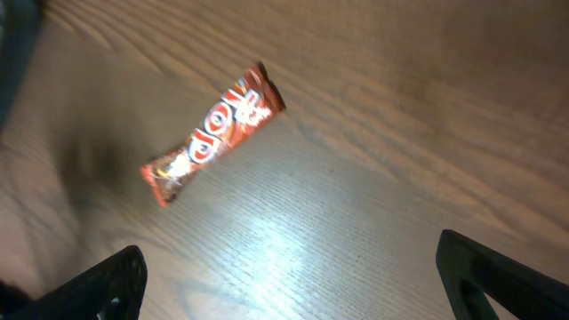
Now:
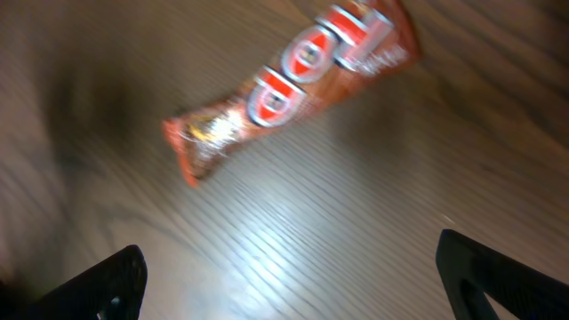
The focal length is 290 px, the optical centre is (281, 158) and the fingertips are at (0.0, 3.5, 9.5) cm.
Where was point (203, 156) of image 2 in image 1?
[167, 187]
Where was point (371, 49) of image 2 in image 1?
[251, 111]
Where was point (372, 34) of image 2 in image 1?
[249, 103]
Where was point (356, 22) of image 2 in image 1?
[240, 97]
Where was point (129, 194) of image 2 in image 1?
[123, 219]
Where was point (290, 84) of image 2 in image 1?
[210, 136]
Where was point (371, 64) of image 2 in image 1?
[253, 119]
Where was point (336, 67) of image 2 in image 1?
[235, 122]
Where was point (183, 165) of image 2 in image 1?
[156, 194]
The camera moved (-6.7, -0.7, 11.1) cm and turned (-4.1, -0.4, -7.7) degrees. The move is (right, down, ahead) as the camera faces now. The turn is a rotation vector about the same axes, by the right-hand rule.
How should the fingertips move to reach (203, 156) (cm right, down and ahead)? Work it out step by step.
In image 1: (167, 187)
Lens distortion: small
Without the rotation = (167, 187) rotated by (4.1, 0.4, 7.7) degrees = (168, 151)
Disparity in x = 168 − 203 = -35 px
Pixels from centre = 168 − 281 = -113 px
Depth = (focal length × move right − pixels from centre × move ahead) / disparity = (290 × (-6.7) − (-113) × 11.1) / (-35) = (-1943 − (-1254.3)) / (-35) = -688.7 / (-35) = 19.7 cm
Right of the camera = (x − centre x) × depth / focal length = (203 − 281) × 19.7 / 290 = -5.3 cm
Down from the camera = (y − centre y) × depth / focal length = (156 − 158) × 19.7 / 290 = -0.1 cm
From the fingertips = (right, down, depth) − fingertips = (-5.3, -0.1, 19.7) − (0.0, 3.5, 9.5) = (-5.3, -3.6, 10.2) cm
Between the fingers? no
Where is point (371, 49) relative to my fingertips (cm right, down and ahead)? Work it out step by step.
In image 1: (251, 111)
Lens distortion: small
Without the rotation = (251, 111) rotated by (4.1, 0.4, 7.7) degrees = (261, 86)
Disparity in x = 261 − 371 = -110 px
Pixels from centre = 261 − 281 = -20 px
Depth = (focal length × move right − pixels from centre × move ahead) / disparity = (290 × (-6.7) − (-20) × 11.1) / (-110) = (-1943 − (-222)) / (-110) = -1721 / (-110) = 15.6 cm
Right of the camera = (x − centre x) × depth / focal length = (371 − 281) × 15.6 / 290 = 4.8 cm
Down from the camera = (y − centre y) × depth / focal length = (49 − 158) × 15.6 / 290 = -5.9 cm
From the fingertips = (right, down, depth) − fingertips = (4.8, -5.9, 15.6) − (0.0, 3.5, 9.5) = (4.8, -9.4, 6.1) cm
Between the fingers? no
